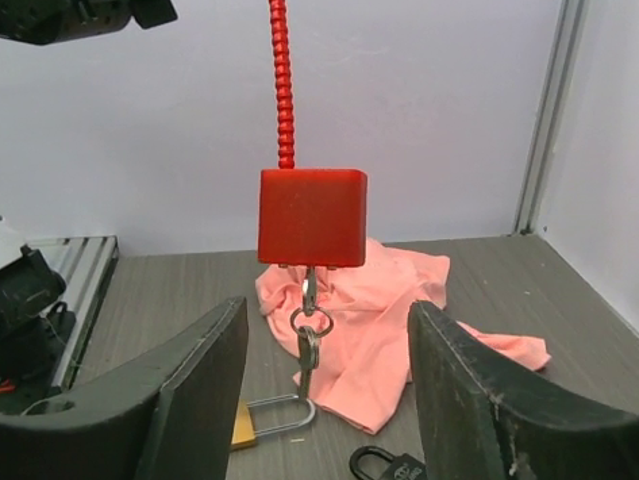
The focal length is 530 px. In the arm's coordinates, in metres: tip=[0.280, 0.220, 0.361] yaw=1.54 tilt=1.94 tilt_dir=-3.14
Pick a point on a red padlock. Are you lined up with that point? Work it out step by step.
Red padlock: pixel (312, 208)
Going straight down, the gripper lands at: (326, 306)
Gap right in the picture ≈ -0.006 m
Gap up in the picture ≈ 0.012 m
Picture right, in the arm's axes = (cos(yaw), sin(yaw)) = (cos(1.54), sin(1.54)) = (0.031, 1.000)
Picture up, in the arm's axes = (-sin(yaw), cos(yaw)) = (-1.000, 0.031)
Move = gap right × picture right + gap up × picture up = -0.006 × (0.031, 1.000) + 0.012 × (-1.000, 0.031) = (-0.012, -0.006) m
Target = tip + move = (0.280, 0.220) + (-0.012, -0.006) = (0.268, 0.214) m
Distance to move = √((-0.012)² + (-0.006)²) = 0.013 m
Lined up (within 0.02 m)? 0.013 < 0.02, so yes
